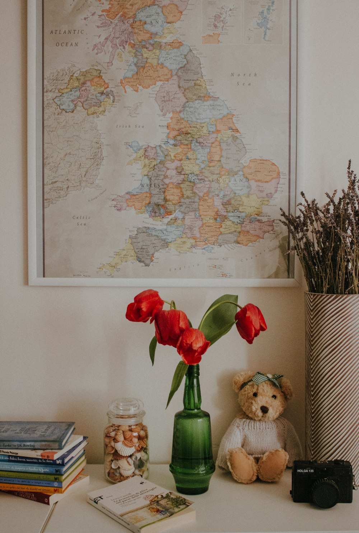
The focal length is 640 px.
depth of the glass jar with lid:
1.2m
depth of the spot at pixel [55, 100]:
1.3m
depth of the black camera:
1.1m
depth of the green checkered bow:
1.3m
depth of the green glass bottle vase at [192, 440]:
1.2m
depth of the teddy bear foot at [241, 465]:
1.2m
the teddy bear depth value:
1.3m
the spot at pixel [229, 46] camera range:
1.3m
